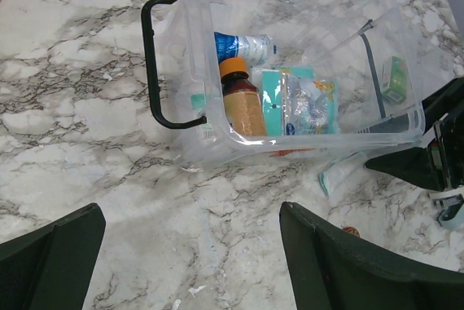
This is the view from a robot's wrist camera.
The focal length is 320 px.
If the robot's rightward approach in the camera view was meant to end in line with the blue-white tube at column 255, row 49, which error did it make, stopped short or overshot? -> stopped short
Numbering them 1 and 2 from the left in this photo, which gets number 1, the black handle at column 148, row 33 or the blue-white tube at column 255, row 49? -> the black handle
